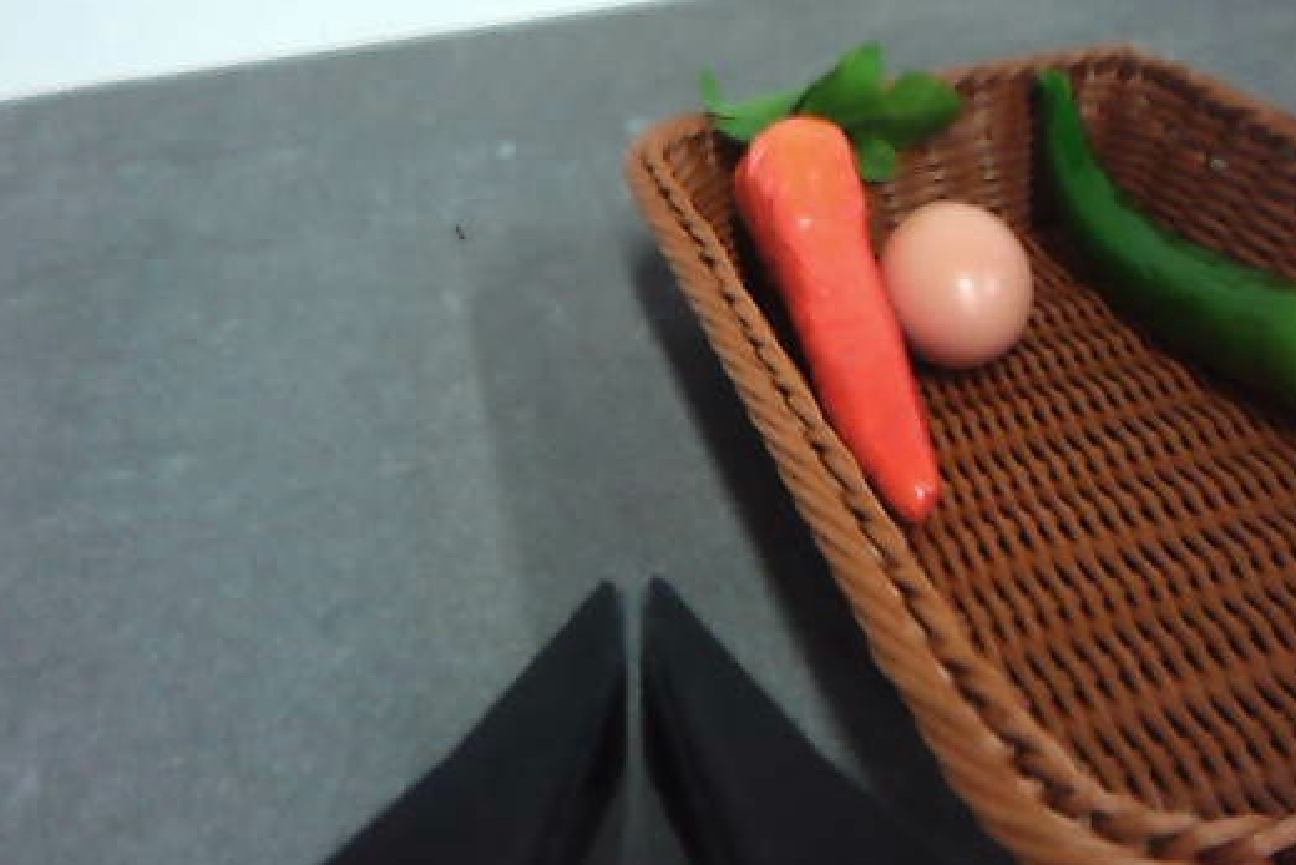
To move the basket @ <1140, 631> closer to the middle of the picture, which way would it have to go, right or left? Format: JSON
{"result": "left"}
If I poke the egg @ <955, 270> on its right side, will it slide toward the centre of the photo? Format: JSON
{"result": "yes"}
